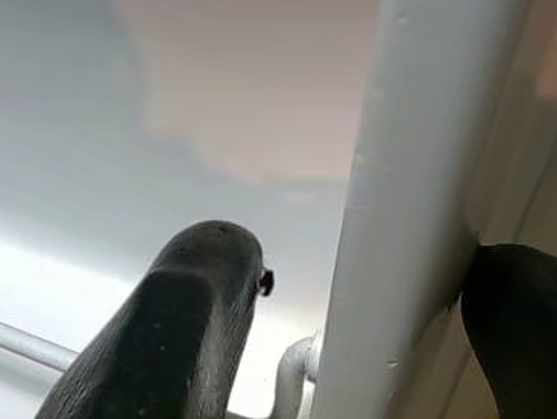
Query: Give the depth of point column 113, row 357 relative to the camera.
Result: 6.4 cm
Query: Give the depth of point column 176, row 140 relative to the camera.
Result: 22.0 cm
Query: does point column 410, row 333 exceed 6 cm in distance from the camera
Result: yep
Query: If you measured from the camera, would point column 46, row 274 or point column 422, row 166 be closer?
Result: point column 422, row 166
